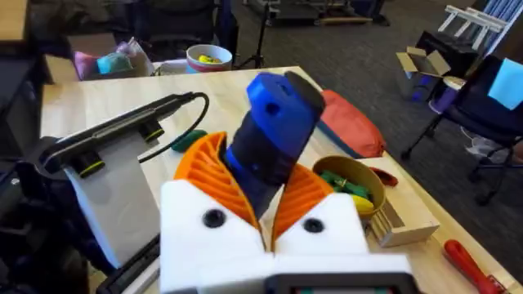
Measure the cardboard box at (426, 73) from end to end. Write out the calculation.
True span: about 50.0 cm
Opposite edges: (396, 73), (444, 73)
Span in pixels = 444 - 396 = 48 px
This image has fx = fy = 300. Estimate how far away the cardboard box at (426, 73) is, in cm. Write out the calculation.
Depth = focal length * true span / span in pixels = 300 * 50.0 / 48 = 312.5 cm
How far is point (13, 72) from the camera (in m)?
0.714
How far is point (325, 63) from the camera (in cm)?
332.7
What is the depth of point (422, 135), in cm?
222.0
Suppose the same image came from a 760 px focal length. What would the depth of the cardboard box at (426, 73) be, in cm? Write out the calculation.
Depth = focal length * true span / span in pixels = 760 * 50.0 / 48 = 791.7 cm
